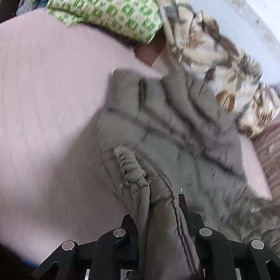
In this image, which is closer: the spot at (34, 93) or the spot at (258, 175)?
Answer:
The spot at (34, 93)
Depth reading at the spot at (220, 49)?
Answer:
678 millimetres
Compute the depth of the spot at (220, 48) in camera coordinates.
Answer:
679 millimetres
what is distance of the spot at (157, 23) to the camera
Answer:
518 millimetres
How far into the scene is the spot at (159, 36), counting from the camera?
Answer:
607 millimetres
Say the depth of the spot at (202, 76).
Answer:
687 millimetres
